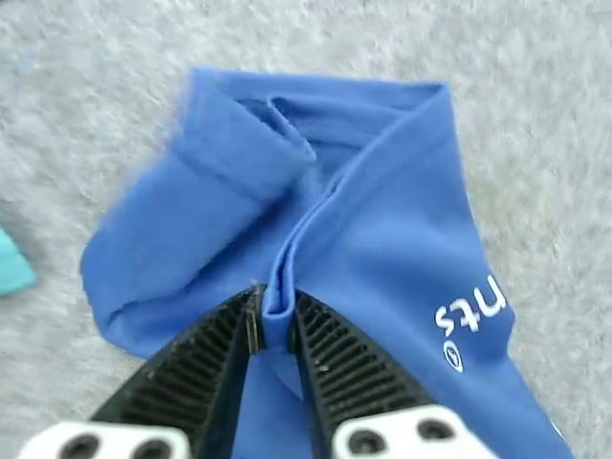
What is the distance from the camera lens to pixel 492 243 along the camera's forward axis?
20.5cm

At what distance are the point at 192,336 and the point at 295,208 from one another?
7.4 cm

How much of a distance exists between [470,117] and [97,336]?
7.10 inches

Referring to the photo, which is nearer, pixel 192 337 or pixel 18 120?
pixel 192 337

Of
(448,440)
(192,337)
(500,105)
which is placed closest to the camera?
(448,440)

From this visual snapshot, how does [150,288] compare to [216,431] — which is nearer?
[216,431]

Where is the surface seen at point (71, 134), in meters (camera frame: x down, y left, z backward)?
(-0.033, 0.081, -0.157)

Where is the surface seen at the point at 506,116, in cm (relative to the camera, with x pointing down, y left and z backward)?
(-5.0, -9.6, -20.0)

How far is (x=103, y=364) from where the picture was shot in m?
0.166

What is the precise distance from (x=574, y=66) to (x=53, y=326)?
252mm

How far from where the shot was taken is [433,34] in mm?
188

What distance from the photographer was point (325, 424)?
8.1cm

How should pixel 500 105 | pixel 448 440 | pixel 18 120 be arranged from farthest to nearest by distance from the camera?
pixel 500 105, pixel 18 120, pixel 448 440

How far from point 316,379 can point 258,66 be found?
12.4 cm

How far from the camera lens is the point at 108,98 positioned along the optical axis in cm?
15.9

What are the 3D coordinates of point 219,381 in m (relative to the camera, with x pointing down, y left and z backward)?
(0.033, 0.016, -0.092)

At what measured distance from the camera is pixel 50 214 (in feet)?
0.518

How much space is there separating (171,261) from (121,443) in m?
0.090

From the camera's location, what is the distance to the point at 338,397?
0.087 metres

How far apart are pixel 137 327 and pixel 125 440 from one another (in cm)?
8.9

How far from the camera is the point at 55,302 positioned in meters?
0.161

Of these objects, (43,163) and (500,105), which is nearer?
(43,163)

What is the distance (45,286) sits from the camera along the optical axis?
0.160 meters
